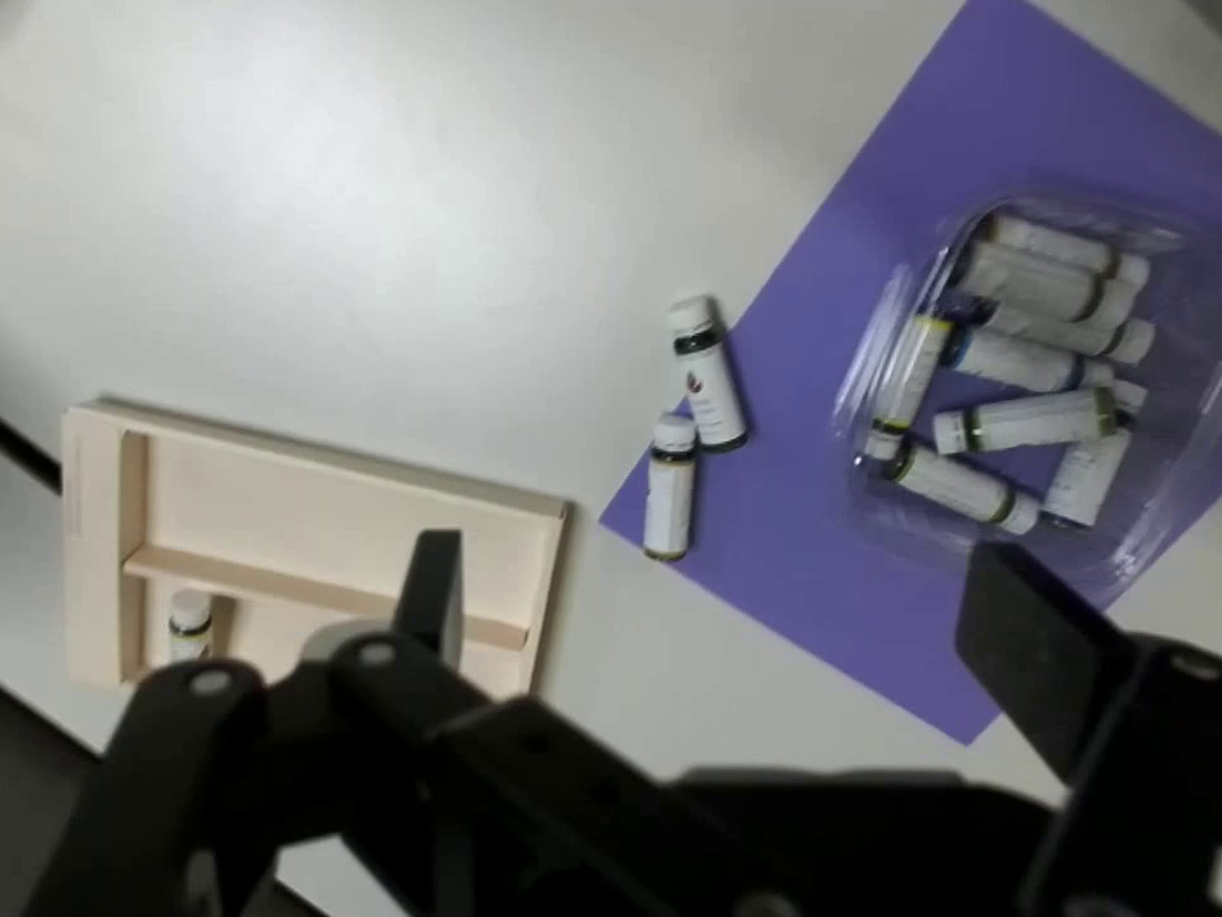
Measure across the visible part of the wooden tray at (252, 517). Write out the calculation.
True size ~ 29.1 cm
Opposite edges: (65, 534), (542, 629)
Apparent size = sqrt((542 - 65)**2 + (629 - 534)**2) = 486 px
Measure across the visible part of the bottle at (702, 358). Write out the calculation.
True size ~ 8.0 cm
Opposite edges: (686, 299), (728, 450)
Apparent size = sqrt((728 - 686)**2 + (450 - 299)**2) = 157 px
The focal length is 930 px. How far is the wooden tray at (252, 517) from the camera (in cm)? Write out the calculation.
Distance from the camera = focal length * true size / apparent size = 930 * 29.1 / 486 = 55.7 cm
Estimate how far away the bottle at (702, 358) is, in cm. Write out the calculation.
Distance from the camera = focal length * true size / apparent size = 930 * 8.0 / 157 = 47.4 cm
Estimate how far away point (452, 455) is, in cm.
52.8
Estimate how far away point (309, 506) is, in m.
0.550
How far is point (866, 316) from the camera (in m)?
0.475
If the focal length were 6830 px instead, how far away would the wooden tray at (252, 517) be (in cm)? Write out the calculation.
Distance from the camera = focal length * true size / apparent size = 6830 * 29.1 / 486 = 409.0 cm
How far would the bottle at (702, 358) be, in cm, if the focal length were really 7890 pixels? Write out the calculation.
Distance from the camera = focal length * true size / apparent size = 7890 * 8.0 / 157 = 402.0 cm
